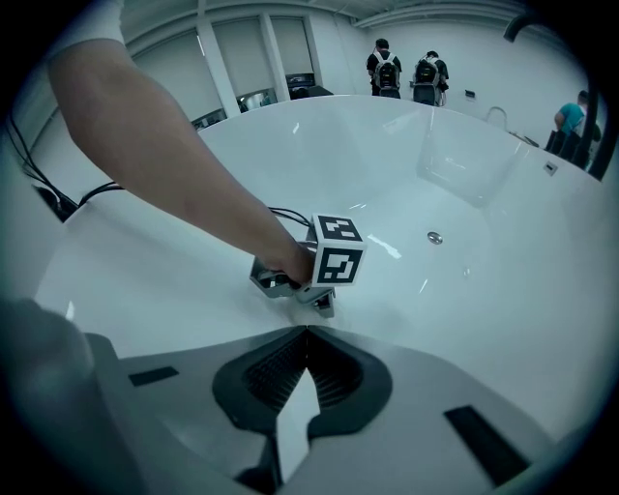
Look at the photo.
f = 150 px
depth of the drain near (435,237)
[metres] 0.459 m.
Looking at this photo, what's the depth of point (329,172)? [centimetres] 48.2 cm.
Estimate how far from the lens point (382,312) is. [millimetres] 347 mm.
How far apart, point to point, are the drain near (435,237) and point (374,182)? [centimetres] 35.7 cm.
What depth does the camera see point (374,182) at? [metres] 0.604 m.
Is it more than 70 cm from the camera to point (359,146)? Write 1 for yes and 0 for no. 0
